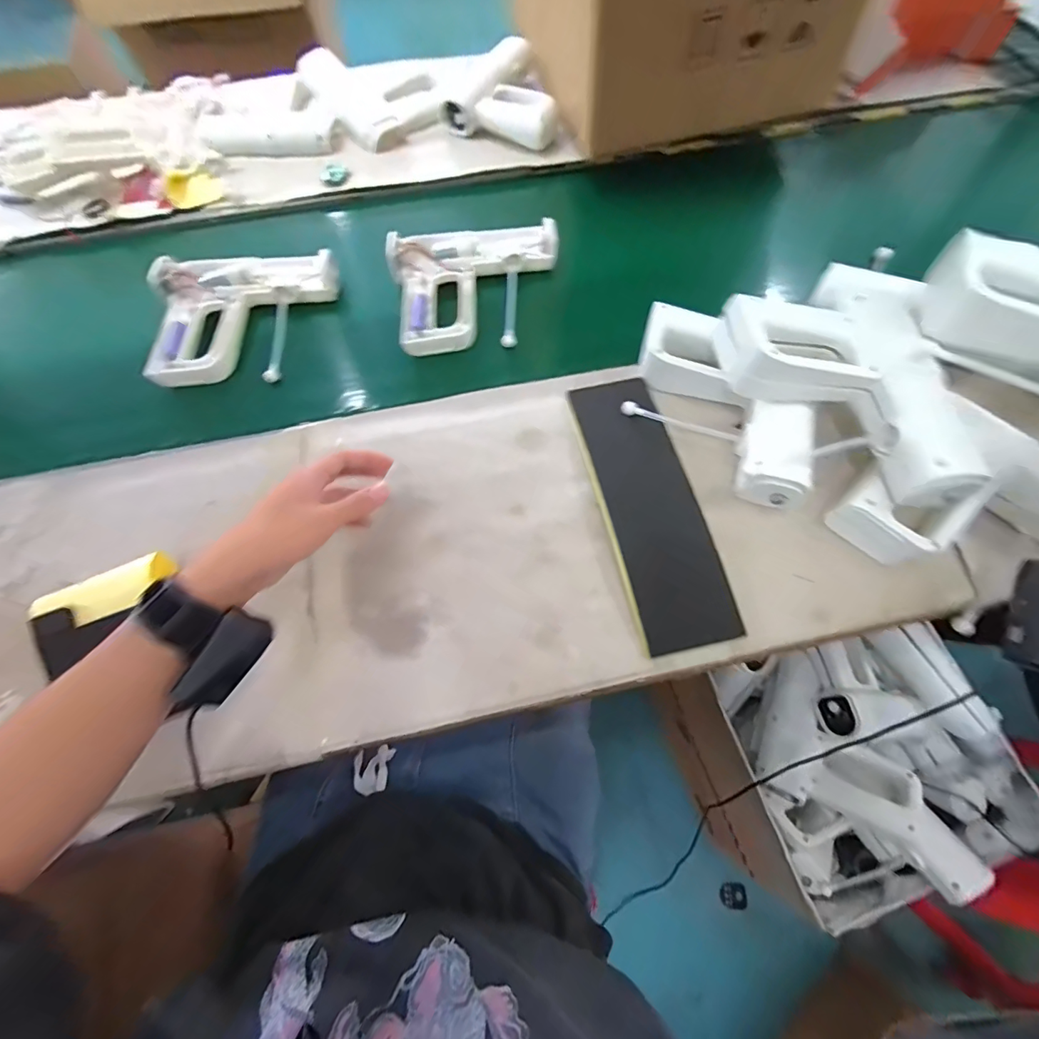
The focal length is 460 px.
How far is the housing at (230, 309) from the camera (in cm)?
57.6
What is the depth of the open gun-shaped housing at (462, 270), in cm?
59.0
